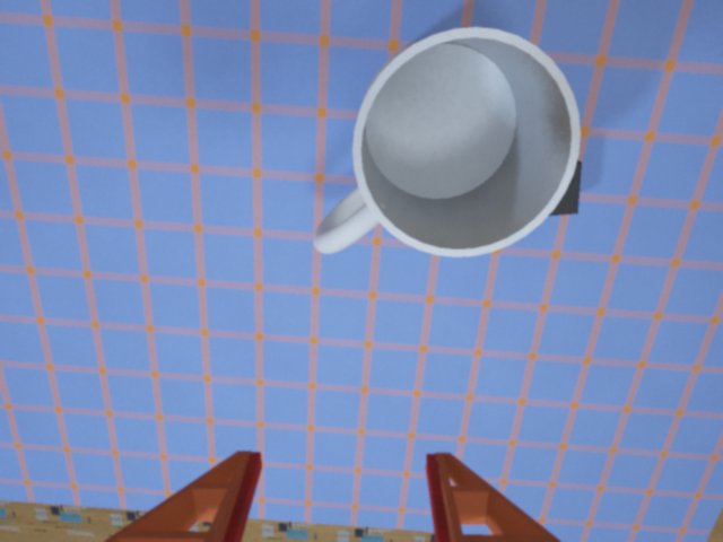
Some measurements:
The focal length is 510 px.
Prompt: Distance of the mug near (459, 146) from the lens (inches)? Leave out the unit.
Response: 10.2

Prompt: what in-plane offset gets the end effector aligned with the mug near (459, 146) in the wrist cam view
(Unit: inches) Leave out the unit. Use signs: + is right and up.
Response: (2.0, 1.9)

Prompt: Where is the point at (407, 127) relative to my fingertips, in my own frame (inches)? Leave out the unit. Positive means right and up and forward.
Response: (0.9, 2.3, 6.9)

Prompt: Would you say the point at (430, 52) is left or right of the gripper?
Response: right

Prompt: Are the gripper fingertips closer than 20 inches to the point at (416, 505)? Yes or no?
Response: yes

